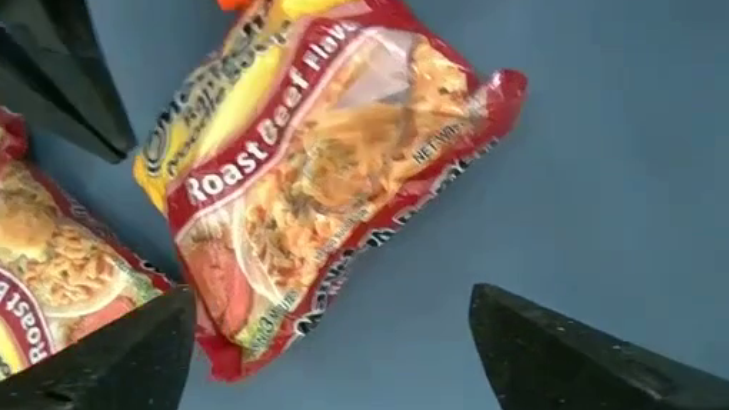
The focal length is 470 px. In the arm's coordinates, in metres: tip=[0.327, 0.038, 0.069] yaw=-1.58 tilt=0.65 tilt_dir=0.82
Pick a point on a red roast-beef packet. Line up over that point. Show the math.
Red roast-beef packet: at (318, 177)
Spot straight below the gripper: (426, 289)
Offset right in the picture: about -0.024 m
Offset up in the picture: about 0.037 m
Picture right, in the arm's axes = (cos(yaw), sin(yaw)) = (cos(-1.58), sin(-1.58)) = (-0.009, -1.000)
Picture up, in the arm's axes = (-sin(yaw), cos(yaw)) = (1.000, -0.009)
Move = offset right * picture right + offset up * picture up = -0.024 * (-0.009, -1.000) + 0.037 * (1.000, -0.009) = (0.037, 0.024) m
Goal = tip + move = (0.327, 0.038) + (0.037, 0.024) = (0.364, 0.062) m
Length of the move = sqrt(0.037^2 + 0.024^2) = 0.044 m
Lined up already (within 0.02 m)? 0.044 >= 0.02, so no
